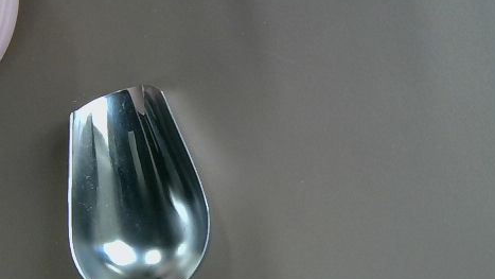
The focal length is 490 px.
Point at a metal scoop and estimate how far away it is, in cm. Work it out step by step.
Location: (136, 210)
Edges: (70, 249), (206, 249)
Size in pixels = 206 − 70 = 136 px
Physical size ≈ 9.3 cm
Depth = focal length × physical size / size in pixels = 490 × 9.3 / 136 = 33.5 cm
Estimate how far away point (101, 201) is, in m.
0.34
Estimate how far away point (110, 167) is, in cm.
33.8
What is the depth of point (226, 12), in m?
0.34
